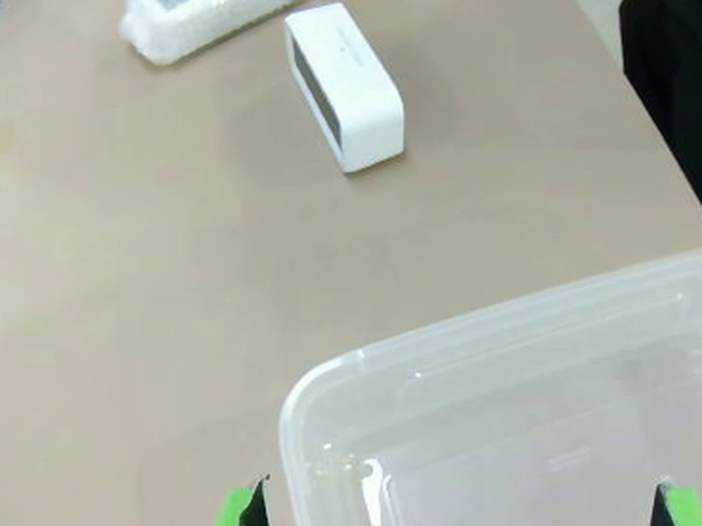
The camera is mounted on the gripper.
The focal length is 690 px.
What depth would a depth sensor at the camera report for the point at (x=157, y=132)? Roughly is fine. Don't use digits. twenty-three inches
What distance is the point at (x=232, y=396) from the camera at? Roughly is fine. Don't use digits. eighteen inches
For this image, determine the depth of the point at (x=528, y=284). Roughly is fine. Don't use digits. nineteen inches
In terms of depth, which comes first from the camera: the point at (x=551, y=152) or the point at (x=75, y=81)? the point at (x=551, y=152)
